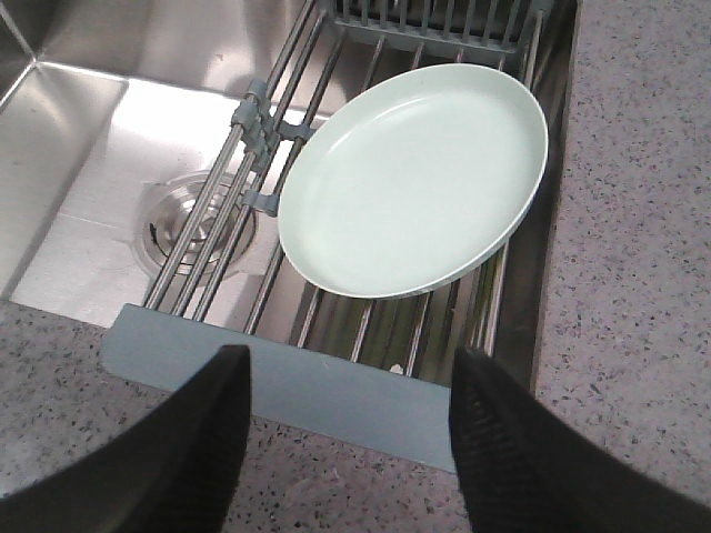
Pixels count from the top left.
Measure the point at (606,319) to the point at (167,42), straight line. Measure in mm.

496 millimeters

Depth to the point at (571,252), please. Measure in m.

0.277 meters

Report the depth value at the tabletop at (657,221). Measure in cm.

28.5 centimeters

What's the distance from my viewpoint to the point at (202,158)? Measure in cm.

59.6 centimeters

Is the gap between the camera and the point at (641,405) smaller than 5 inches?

no

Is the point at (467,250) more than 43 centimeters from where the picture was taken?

no

